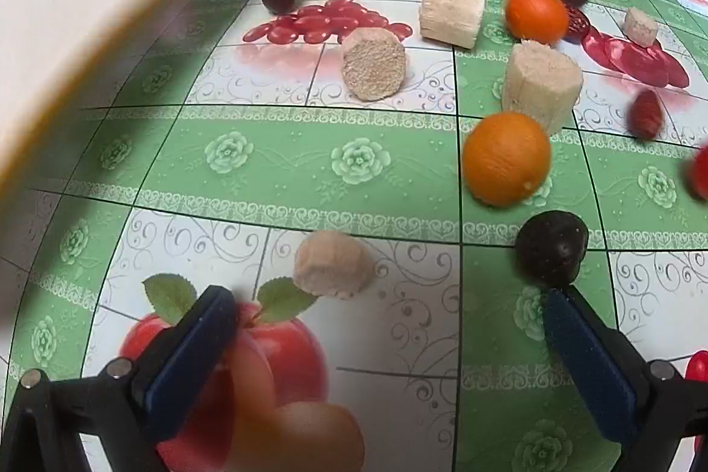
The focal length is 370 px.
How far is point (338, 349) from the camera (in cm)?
10.4
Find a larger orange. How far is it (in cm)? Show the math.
Position in the image: (507, 149)
Endpoints: (485, 119), (525, 198)
Size in pixels = sqrt((525 - 485)^2 + (198 - 119)^2) = 89 px
True size ≈ 2.9 cm
Depth = focal length * true size / size in pixels = 370 * 2.9 / 89 = 12.1 cm
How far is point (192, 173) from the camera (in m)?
0.140
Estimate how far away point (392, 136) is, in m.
0.150
